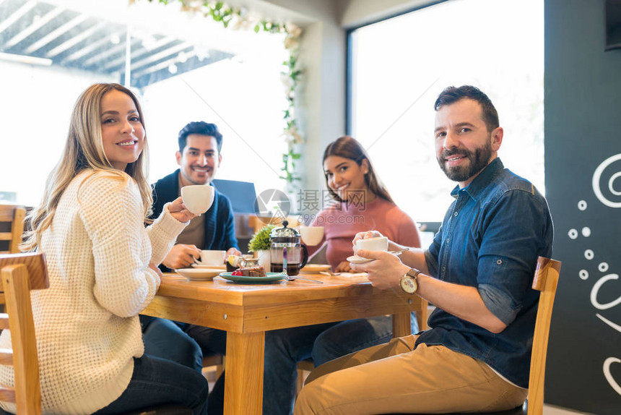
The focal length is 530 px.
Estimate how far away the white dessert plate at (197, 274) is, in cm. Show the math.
Endpoints: (176, 270), (224, 271)
Actual span ≈ 13.6 cm
Span in the image = √((224 − 176)² + (271 − 270)²) = 48 px
Depth = focal length × actual span ÷ span in the image = 530 × 13.6 ÷ 48 = 150.2 cm
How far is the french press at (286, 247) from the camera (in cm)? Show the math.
Endpoints: (287, 220), (287, 275)
Actual span ≈ 17.7 cm
Span in the image = 275 − 220 = 55 px
Depth = focal length × actual span ÷ span in the image = 530 × 17.7 ÷ 55 = 170.6 cm
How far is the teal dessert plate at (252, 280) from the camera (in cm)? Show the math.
Endpoints: (218, 276), (286, 276)
Actual span ≈ 18.3 cm
Span in the image = 286 − 218 = 68 px
Depth = focal length × actual span ÷ span in the image = 530 × 18.3 ÷ 68 = 142.6 cm
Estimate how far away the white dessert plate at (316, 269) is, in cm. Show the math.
Endpoints: (300, 269), (330, 269)
Actual span ≈ 10.4 cm
Span in the image = 330 − 300 = 30 px
Depth = focal length × actual span ÷ span in the image = 530 × 10.4 ÷ 30 = 183.7 cm
